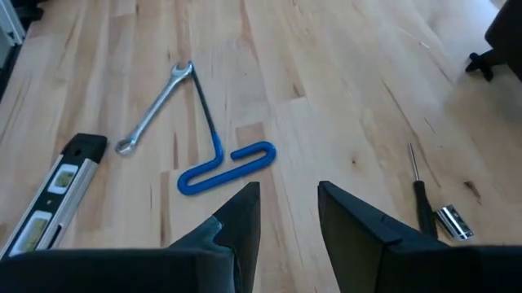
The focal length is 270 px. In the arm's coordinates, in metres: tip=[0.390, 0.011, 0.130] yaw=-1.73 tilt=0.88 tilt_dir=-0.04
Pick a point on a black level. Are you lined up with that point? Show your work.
Black level: at (53, 195)
Spot straight below the gripper: (300, 247)
Offset right in the image: about -0.249 m
Offset up in the image: about 0.051 m
Image right, in the arm's axes = (cos(yaw), sin(yaw)) = (cos(-1.73), sin(-1.73)) = (-0.159, -0.987)
Image up, in the arm's axes = (-sin(yaw), cos(yaw)) = (0.987, -0.159)
Move = offset right * image right + offset up * image up = -0.249 * (-0.159, -0.987) + 0.051 * (0.987, -0.159) = (0.090, 0.238) m
New position = tip + move = (0.390, 0.011) + (0.090, 0.238) = (0.480, 0.249) m
Length of the move = sqrt(0.090^2 + 0.238^2) = 0.254 m
Lined up (within 0.02 m)? 0.254 >= 0.02, so no
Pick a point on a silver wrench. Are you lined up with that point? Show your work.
Silver wrench: at (155, 106)
Spot straight below the gripper: (300, 247)
Offset right in the image: about -0.165 m
Offset up in the image: about 0.162 m
Image right, in the arm's axes = (cos(yaw), sin(yaw)) = (cos(-1.73), sin(-1.73)) = (-0.159, -0.987)
Image up, in the arm's axes = (-sin(yaw), cos(yaw)) = (0.987, -0.159)
Move = offset right * image right + offset up * image up = -0.165 * (-0.159, -0.987) + 0.162 * (0.987, -0.159) = (0.186, 0.137) m
New position = tip + move = (0.390, 0.011) + (0.186, 0.137) = (0.576, 0.148) m
Length of the move = sqrt(0.186^2 + 0.137^2) = 0.231 m
Lined up (within 0.02 m)? 0.231 >= 0.02, so no
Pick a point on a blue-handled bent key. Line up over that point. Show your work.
Blue-handled bent key: at (236, 172)
Spot straight below the gripper: (300, 247)
Offset right in the image: about -0.059 m
Offset up in the image: about 0.072 m
Image right, in the arm's axes = (cos(yaw), sin(yaw)) = (cos(-1.73), sin(-1.73)) = (-0.159, -0.987)
Image up, in the arm's axes = (-sin(yaw), cos(yaw)) = (0.987, -0.159)
Move = offset right * image right + offset up * image up = -0.059 * (-0.159, -0.987) + 0.072 * (0.987, -0.159) = (0.080, 0.047) m
New position = tip + move = (0.390, 0.011) + (0.080, 0.047) = (0.470, 0.058) m
Length of the move = sqrt(0.080^2 + 0.047^2) = 0.093 m
Lined up already (within 0.02 m)? 0.093 >= 0.02, so no
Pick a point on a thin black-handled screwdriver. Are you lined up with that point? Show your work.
Thin black-handled screwdriver: at (420, 195)
Spot straight below the gripper: (300, 247)
Offset right in the image: about 0.109 m
Offset up in the image: about 0.042 m
Image right, in the arm's axes = (cos(yaw), sin(yaw)) = (cos(-1.73), sin(-1.73)) = (-0.159, -0.987)
Image up, in the arm's axes = (-sin(yaw), cos(yaw)) = (0.987, -0.159)
Move = offset right * image right + offset up * image up = 0.109 * (-0.159, -0.987) + 0.042 * (0.987, -0.159) = (0.024, -0.114) m
New position = tip + move = (0.390, 0.011) + (0.024, -0.114) = (0.414, -0.103) m
Length of the move = sqrt(0.024^2 + (-0.114)^2) = 0.116 m
Lined up (within 0.02 m)? 0.116 >= 0.02, so no
